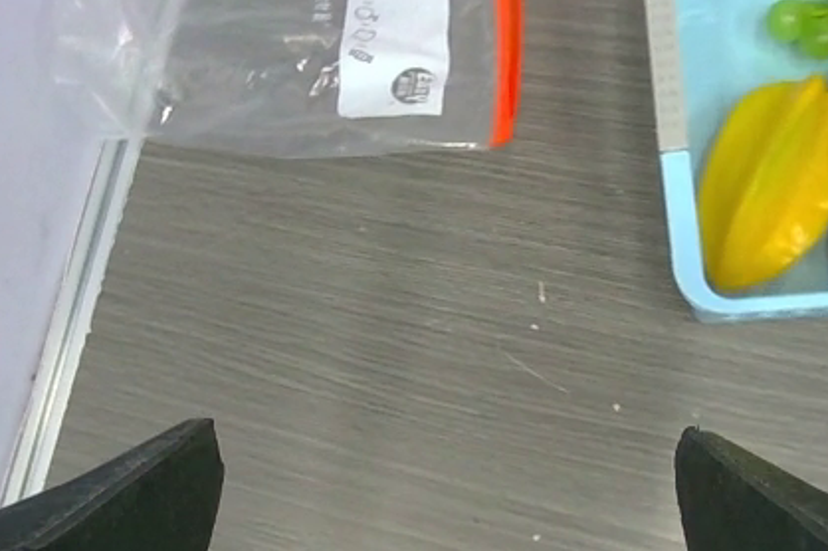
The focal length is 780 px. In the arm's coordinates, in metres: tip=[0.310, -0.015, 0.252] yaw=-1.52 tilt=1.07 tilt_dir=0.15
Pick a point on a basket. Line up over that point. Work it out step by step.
Basket: pixel (666, 52)
Going straight down, the gripper lands at: (531, 474)
Gap right in the image ≈ 0.060 m
Gap up in the image ≈ 0.161 m
Image right, in the arm's axes = (cos(yaw), sin(yaw)) = (cos(-1.52), sin(-1.52)) = (0.051, -0.999)
Image up, in the arm's axes = (-sin(yaw), cos(yaw)) = (0.999, 0.051)
Move = gap right × image right + gap up × image up = 0.060 × (0.051, -0.999) + 0.161 × (0.999, 0.051) = (0.164, -0.052) m
New position = tip + move = (0.310, -0.015) + (0.164, -0.052) = (0.474, -0.067) m
Length of the move = √(0.164² + (-0.052)²) = 0.172 m
Lined up before the move (within 0.02 m)? 0.172 ≥ 0.02, so no
